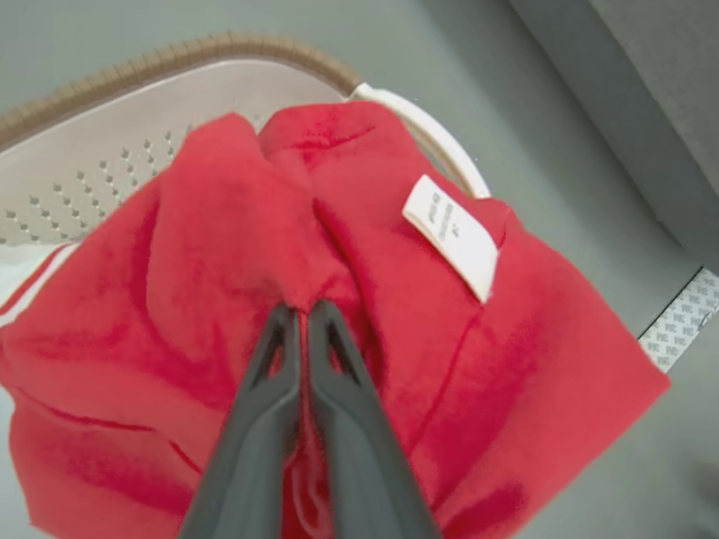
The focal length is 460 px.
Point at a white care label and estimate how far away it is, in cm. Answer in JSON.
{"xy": [443, 222], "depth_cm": 12.5}
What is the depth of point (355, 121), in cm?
16.2
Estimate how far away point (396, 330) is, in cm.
11.1
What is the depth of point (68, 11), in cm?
35.8
